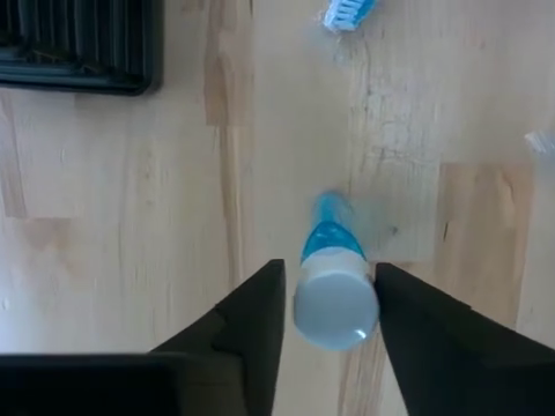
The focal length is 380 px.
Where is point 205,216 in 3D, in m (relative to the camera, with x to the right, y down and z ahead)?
(-0.036, 0.004, 0.193)

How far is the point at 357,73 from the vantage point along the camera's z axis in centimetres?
17.6

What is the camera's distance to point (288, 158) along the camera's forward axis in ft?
0.612

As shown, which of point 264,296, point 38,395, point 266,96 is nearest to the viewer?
point 38,395

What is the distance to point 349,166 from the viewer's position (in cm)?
18.5

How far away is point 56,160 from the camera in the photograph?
0.197 m

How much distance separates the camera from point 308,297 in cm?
9.1

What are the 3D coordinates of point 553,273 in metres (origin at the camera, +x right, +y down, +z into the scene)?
(0.139, 0.033, 0.179)

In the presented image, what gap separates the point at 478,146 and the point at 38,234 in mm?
228

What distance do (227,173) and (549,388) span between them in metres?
0.163

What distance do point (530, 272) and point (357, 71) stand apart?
132 millimetres

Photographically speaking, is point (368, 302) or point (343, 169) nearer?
point (368, 302)

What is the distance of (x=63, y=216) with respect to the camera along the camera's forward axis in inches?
7.89

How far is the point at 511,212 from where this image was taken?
177 mm

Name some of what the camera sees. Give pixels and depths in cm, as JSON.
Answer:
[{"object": "upright blue white-capped tube", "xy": [333, 283], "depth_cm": 9.0}]

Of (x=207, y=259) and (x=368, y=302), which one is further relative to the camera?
(x=207, y=259)

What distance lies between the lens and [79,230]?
0.657ft

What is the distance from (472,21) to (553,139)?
0.068 meters
